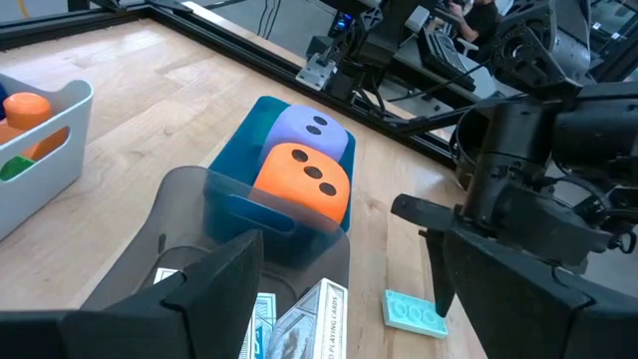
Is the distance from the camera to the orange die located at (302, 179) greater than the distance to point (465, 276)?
yes
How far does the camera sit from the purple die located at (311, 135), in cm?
33.1
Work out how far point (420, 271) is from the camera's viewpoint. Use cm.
37.3
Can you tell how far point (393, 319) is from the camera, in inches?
11.6
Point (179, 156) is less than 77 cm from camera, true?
yes
